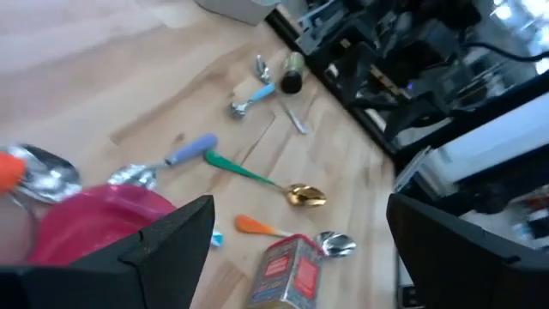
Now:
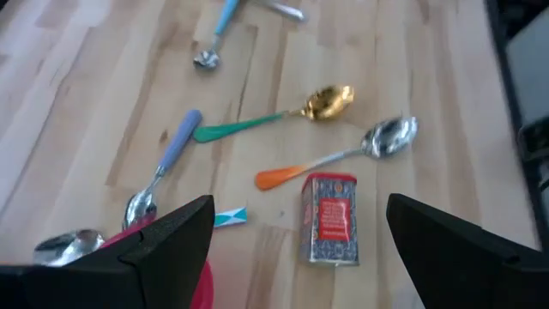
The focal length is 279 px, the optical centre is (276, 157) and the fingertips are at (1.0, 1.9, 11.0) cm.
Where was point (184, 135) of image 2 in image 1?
[200, 147]
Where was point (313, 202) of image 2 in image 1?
[296, 254]
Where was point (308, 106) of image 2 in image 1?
[292, 190]
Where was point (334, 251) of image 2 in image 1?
[300, 302]
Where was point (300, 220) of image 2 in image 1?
[258, 271]
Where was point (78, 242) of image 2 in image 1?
[62, 168]
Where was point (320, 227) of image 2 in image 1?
[296, 277]
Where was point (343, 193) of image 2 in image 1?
[316, 260]
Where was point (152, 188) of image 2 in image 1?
[157, 168]
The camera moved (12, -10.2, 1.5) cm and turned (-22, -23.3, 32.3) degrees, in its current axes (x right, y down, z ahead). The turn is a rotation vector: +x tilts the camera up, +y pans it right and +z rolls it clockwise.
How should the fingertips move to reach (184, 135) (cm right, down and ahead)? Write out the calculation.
Match in image 1: (200, 147)
Lens distortion: small
Corrected for the turn = (200, 147) rotated by (22, 23.3, -32.3) degrees = (285, 52)
Parallax in x = 285 - 184 = 101 px
Pixels from centre = 285 - 276 = 9 px
Depth = (focal length * move right - pixels from centre * move ahead) / parallax = (279 * 12 - 9 * 1.5) / 101 = (3348 - 13.5) / 101 = 3334.5 / 101 = 33.0 cm
Right of the camera ≈ -11.1 cm
Down from the camera ≈ -2.6 cm
Offset = (right, down, depth) - fingertips = (-11.1, -2.6, 33.0) - (1.0, 1.9, 11.0) = (-12.1, -4.5, 22.0) cm
Between the fingers? no
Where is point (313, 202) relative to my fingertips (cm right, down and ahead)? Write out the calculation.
Match in image 1: (296, 254)
Lens distortion: small
Corrected for the turn = (296, 254) rotated by (22, 23.3, -32.3) degrees = (437, 91)
Parallax in x = 437 - 313 = 124 px
Pixels from centre = 437 - 276 = 161 px
Depth = (focal length * move right - pixels from centre * move ahead) / parallax = (279 * 12 - 161 * 1.5) / 124 = (3348 - 241.5) / 124 = 3106.5 / 124 = 25.1 cm
Right of the camera = (x - centre x) * depth / focal length = (313 - 276) * 25.1 / 279 = 3.3 cm
Down from the camera = (y - centre y) * depth / focal length = (202 - 157) * 25.1 / 279 = 4.0 cm
Offset = (right, down, depth) - fingertips = (3.3, 4.0, 25.1) - (1.0, 1.9, 11.0) = (2.3, 2.1, 14.1) cm
Between the fingers? no
